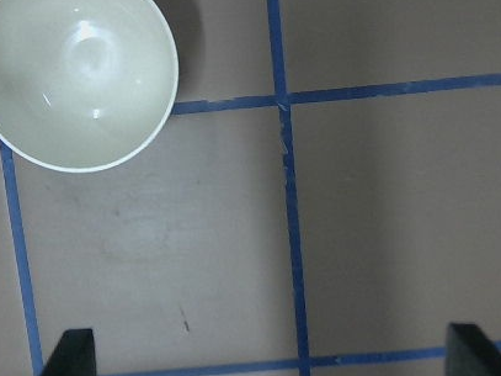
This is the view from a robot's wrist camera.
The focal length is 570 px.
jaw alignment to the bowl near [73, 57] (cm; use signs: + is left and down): (+14, -8)
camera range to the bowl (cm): 47
